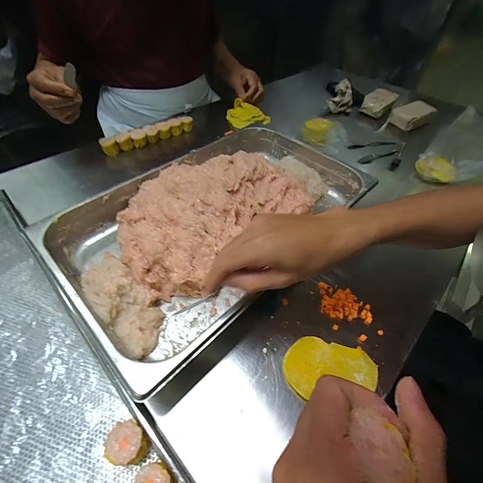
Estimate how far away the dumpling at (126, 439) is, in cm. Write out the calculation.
Opposite edges: (126, 420), (126, 466)
True span ≈ 4.8 cm
Span in pixels = 466 - 420 = 46 px
Focal length ≈ 270 px
Distance from the camera = focal length · true span / span in pixels = 270 · 4.8 / 46 = 28.2 cm
